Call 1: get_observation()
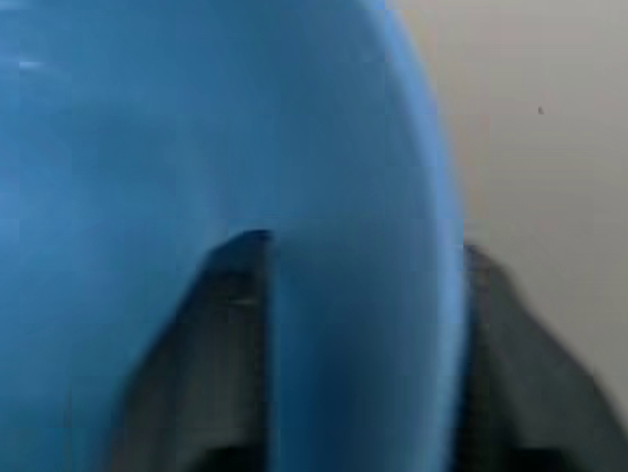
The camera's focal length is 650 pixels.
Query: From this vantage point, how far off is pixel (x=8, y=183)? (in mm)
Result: 112 mm
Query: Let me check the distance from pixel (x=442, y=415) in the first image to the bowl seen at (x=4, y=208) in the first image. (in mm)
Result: 85 mm
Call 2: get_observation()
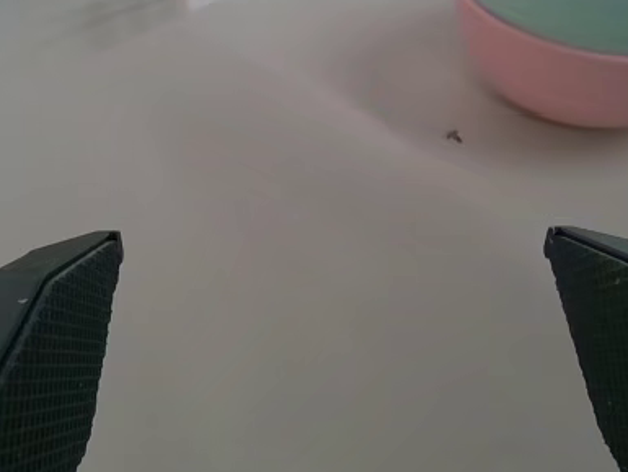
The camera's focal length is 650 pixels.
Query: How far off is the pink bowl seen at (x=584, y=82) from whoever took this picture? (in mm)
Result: 247 mm
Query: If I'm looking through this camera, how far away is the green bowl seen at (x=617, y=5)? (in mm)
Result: 221 mm
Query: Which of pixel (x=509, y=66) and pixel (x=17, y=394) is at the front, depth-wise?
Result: pixel (x=17, y=394)
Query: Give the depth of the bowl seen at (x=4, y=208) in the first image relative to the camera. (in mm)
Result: 112 mm
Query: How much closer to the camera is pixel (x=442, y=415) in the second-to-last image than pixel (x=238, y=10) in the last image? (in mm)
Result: 304 mm
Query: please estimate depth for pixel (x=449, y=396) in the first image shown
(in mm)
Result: 67 mm
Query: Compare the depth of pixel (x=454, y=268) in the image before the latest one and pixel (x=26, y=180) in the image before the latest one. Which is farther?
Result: pixel (x=26, y=180) in the image before the latest one
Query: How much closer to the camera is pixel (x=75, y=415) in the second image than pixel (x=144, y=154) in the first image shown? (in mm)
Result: 30 mm
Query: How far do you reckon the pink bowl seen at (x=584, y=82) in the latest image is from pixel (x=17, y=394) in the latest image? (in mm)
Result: 238 mm
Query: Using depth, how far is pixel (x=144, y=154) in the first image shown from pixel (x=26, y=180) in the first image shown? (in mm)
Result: 22 mm
